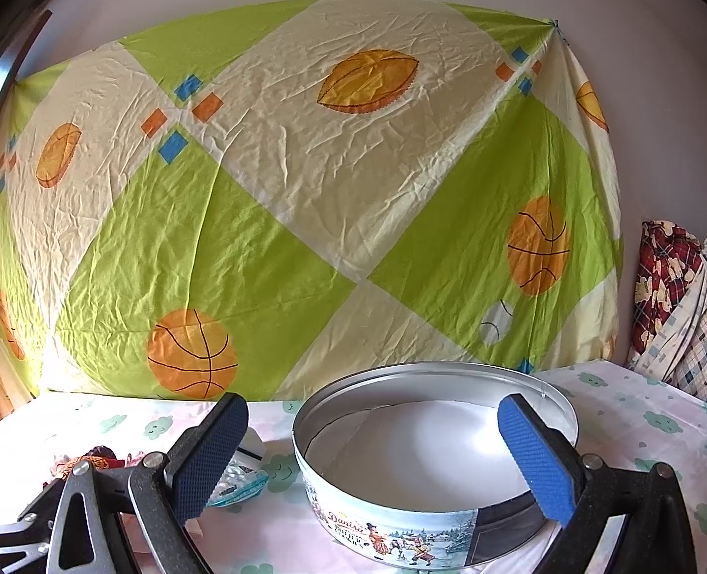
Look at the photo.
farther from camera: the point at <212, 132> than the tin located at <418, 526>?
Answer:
Yes.
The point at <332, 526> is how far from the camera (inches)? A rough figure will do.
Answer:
7
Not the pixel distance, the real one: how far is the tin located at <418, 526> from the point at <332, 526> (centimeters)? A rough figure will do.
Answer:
8
